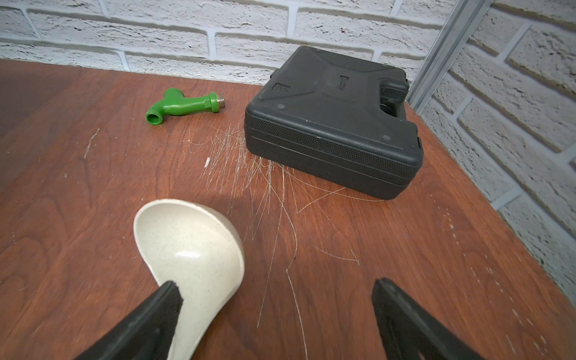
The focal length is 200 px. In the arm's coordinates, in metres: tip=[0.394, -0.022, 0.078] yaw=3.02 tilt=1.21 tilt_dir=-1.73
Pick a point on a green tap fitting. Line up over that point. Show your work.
Green tap fitting: at (177, 105)
Spot straight below the gripper: (271, 321)
Offset right in the image ≈ -0.139 m
Offset up in the image ≈ 0.231 m
Image right, in the arm's axes = (cos(yaw), sin(yaw)) = (cos(3.02), sin(3.02)) = (-0.993, 0.121)
Image up, in the arm's axes = (-sin(yaw), cos(yaw)) = (-0.121, -0.993)
Move = offset right * image right + offset up * image up = -0.139 * (-0.993, 0.121) + 0.231 * (-0.121, -0.993) = (0.110, -0.246) m
New position = tip + move = (0.394, -0.022) + (0.110, -0.246) = (0.504, -0.268) m
Length of the move = sqrt(0.110^2 + (-0.246)^2) = 0.269 m
Lined up already (within 0.02 m)? 0.269 >= 0.02, so no
